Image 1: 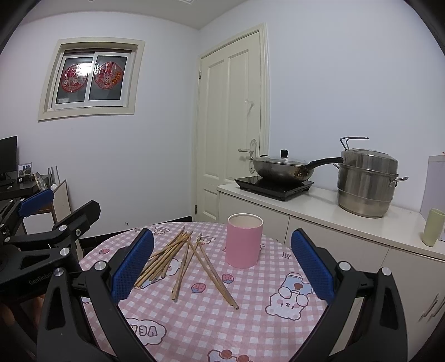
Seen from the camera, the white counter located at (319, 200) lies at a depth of 0.656 metres.
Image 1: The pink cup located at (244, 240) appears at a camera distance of 0.344 metres.
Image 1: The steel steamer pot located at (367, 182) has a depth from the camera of 0.437 metres.
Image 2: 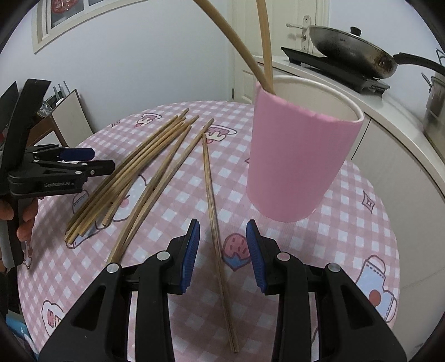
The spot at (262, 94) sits 0.090 metres from the camera.
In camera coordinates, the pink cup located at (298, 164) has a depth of 0.100 metres.
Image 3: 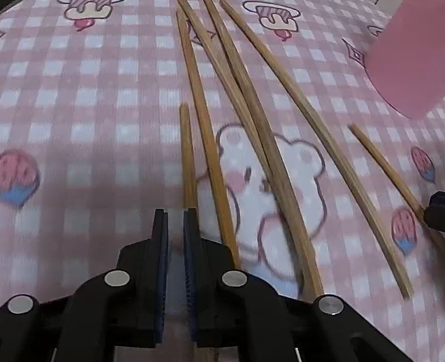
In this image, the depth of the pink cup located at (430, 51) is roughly 0.175 metres.
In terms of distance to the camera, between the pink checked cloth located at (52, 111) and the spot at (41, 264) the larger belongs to the pink checked cloth located at (52, 111).
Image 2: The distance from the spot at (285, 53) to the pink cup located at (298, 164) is 0.480 metres.
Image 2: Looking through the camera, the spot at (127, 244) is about 0.136 metres away.
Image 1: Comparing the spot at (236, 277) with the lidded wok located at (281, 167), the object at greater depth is the lidded wok located at (281, 167).
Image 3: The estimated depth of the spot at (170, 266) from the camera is 0.137 metres.
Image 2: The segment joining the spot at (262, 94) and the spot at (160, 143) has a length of 0.176 metres.
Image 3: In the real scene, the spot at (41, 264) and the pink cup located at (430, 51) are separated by 0.272 metres, point to point.
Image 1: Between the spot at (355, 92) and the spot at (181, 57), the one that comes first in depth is the spot at (355, 92).
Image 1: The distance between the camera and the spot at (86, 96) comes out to 1.114 metres.
